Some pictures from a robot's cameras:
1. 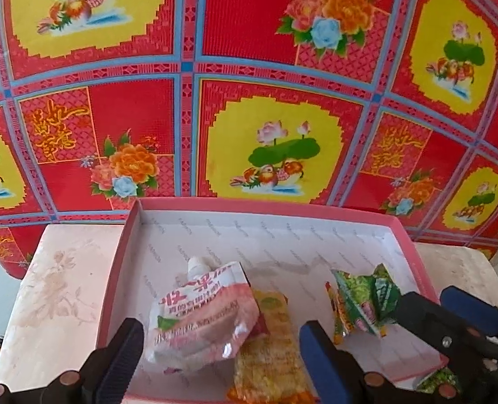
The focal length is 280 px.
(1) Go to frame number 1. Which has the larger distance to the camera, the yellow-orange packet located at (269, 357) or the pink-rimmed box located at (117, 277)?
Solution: The pink-rimmed box
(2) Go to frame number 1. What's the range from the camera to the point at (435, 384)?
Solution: 6.1 inches
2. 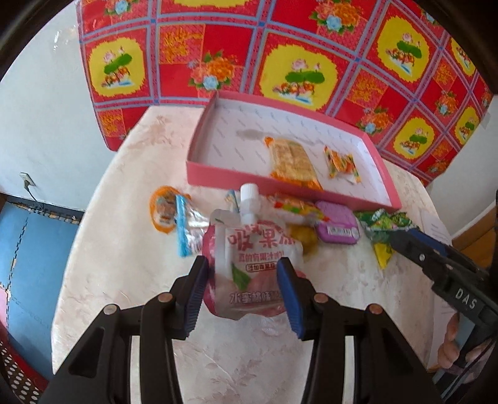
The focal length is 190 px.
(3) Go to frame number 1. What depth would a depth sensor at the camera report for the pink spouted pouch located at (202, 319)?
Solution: 5.5 inches
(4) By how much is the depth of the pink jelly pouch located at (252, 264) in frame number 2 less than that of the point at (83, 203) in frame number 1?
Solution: 5.0 inches
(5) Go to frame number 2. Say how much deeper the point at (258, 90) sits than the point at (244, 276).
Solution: 5.7 inches
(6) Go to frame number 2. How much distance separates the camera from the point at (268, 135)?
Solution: 10.1 inches
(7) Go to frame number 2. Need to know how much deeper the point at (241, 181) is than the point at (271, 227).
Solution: 2.3 inches
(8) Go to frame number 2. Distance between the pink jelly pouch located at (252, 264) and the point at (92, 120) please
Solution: 16.6 inches
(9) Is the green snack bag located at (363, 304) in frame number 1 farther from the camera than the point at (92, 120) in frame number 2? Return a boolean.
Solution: False
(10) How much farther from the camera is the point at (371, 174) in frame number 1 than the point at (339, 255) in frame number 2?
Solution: 2.9 inches
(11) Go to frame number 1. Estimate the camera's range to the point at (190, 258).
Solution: 9.1 inches
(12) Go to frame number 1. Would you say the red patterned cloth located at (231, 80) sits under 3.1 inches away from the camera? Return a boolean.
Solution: False
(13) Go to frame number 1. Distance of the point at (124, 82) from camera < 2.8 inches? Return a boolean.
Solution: False
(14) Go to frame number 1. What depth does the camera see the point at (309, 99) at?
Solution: 7.8 inches
